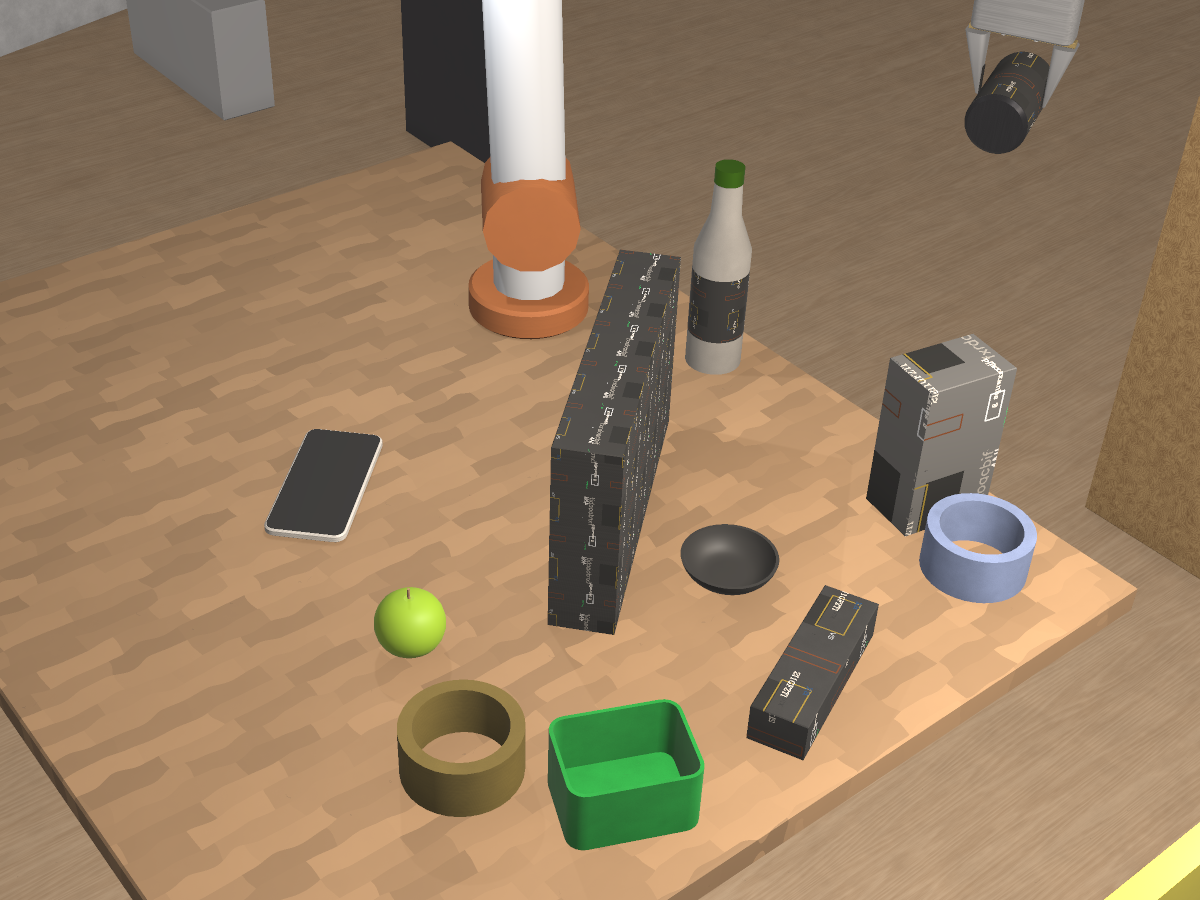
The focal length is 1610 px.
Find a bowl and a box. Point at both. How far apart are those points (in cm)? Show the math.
Bowl: at (729, 559), depth ~ 147.7 cm
Box: at (938, 428), depth ~ 144.9 cm
Gap in the image plane ~ 22.1 cm
Depth gap = 147.7 - 144.9 = 2.8 cm
Total distance = sqrt(gap in the image plane**2 + depth gap**2) = sqrt(22.1**2 + 2.8**2) = 22.3 cm
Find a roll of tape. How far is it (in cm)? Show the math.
Location: (455, 716)
Edges: (461, 680), (461, 816)
Apparent size = 816 - 680 = 136 px
Actual size ~ 10.8 cm
Distance = focal length * actual size / apparent size = 1610 * 10.8 / 136 = 127.9 cm
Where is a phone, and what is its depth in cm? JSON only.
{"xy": [324, 486], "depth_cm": 153.5}
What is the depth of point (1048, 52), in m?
4.472
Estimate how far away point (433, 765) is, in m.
1.210
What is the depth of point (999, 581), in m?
1.433
